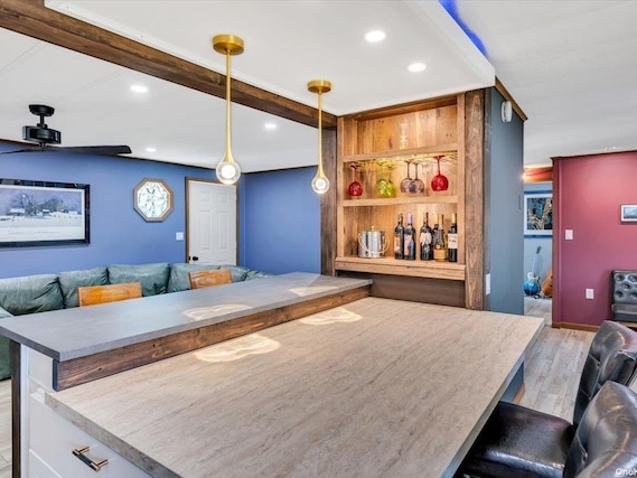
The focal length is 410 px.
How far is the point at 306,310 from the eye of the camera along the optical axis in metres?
2.22

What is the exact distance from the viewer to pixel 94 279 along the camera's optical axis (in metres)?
4.84

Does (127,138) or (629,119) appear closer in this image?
(629,119)

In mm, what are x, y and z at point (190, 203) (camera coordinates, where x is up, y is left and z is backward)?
(555, 1973, -6368)

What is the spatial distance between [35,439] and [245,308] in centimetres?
87

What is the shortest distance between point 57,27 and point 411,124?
2051 mm

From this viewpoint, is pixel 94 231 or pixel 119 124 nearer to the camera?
pixel 119 124

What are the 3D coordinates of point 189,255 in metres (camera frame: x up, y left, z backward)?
(-0.26, 1.99, -6.37)

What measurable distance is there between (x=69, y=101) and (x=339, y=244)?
2162 mm

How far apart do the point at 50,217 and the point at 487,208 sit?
468 cm

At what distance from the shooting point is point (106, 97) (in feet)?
9.38

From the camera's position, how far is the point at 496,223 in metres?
2.64

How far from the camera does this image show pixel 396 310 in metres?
2.35

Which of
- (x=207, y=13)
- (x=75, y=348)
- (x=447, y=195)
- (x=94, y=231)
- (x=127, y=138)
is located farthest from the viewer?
(x=94, y=231)

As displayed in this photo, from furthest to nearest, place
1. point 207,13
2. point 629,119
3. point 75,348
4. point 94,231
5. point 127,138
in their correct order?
point 94,231
point 127,138
point 629,119
point 207,13
point 75,348

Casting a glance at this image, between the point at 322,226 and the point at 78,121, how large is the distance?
2.28 meters

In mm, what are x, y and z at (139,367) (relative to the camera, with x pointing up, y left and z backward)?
(-451, 627, -1442)

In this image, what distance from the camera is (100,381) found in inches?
52.3

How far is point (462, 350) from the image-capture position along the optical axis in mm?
1630

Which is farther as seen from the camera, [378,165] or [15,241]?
[15,241]

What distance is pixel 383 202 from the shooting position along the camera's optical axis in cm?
275

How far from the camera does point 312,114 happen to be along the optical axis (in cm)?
284

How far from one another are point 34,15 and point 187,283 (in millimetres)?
4108
